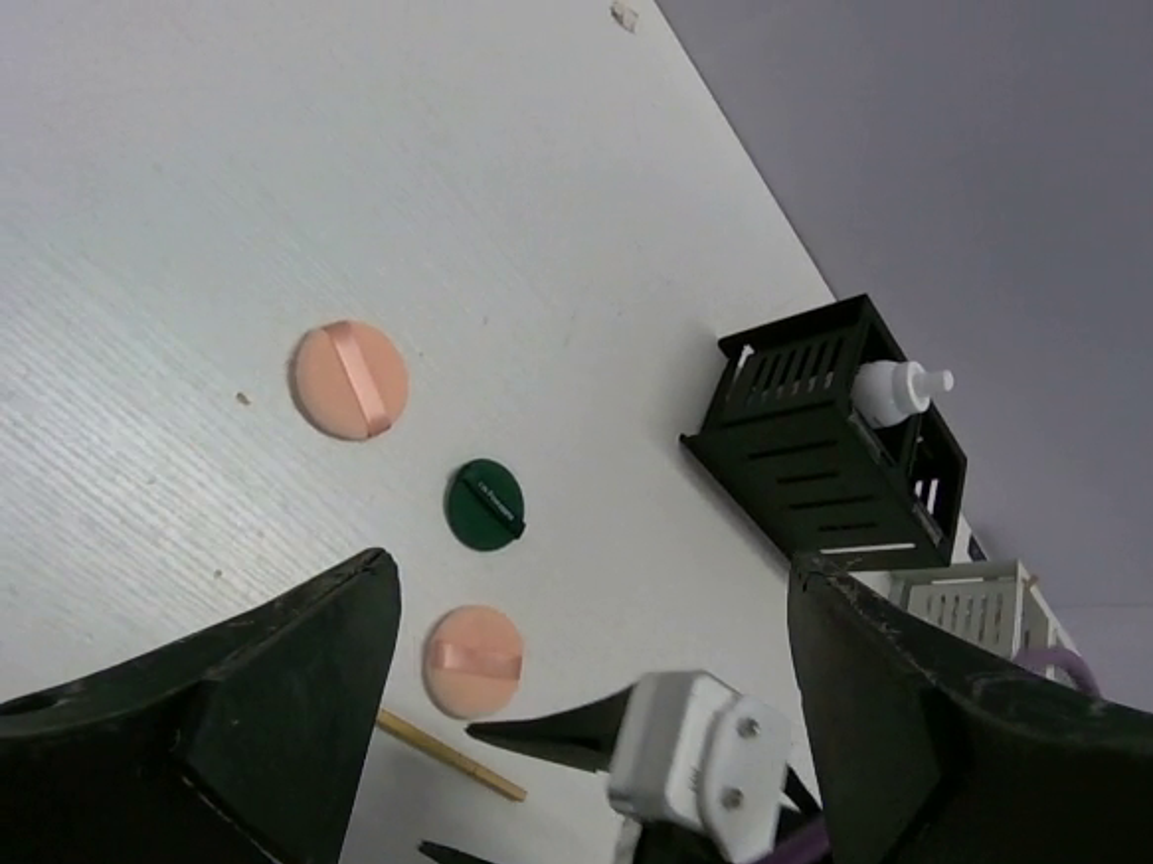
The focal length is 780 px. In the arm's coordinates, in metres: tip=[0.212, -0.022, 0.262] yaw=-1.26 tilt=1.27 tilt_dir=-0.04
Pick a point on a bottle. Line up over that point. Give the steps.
Bottle: pixel (890, 390)
Going straight down, the gripper lands at: (152, 617)
Error right in the image: about 0.362 m
Error up in the image: about 0.155 m
Image right, in the arm's axes = (cos(yaw), sin(yaw)) = (cos(-1.26), sin(-1.26)) = (0.306, -0.952)
Image up, in the arm's axes = (-sin(yaw), cos(yaw)) = (0.952, 0.306)
Move = error right * image right + error up * image up = 0.362 * (0.306, -0.952) + 0.155 * (0.952, 0.306) = (0.258, -0.297) m
Goal = tip + move = (0.212, -0.022) + (0.258, -0.297) = (0.470, -0.319) m
Distance to move = sqrt(0.258^2 + (-0.297)^2) = 0.393 m
Lined up before the move (within 0.02 m)? 0.393 >= 0.02, so no
